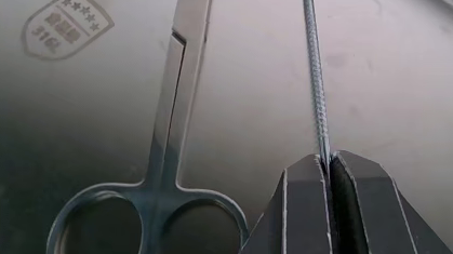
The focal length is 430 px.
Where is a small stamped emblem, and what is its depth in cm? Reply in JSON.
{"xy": [71, 21], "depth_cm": 12.8}
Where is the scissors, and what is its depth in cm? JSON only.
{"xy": [158, 199], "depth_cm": 10.5}
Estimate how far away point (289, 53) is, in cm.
12.4
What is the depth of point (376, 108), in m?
0.117
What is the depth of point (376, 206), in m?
0.070
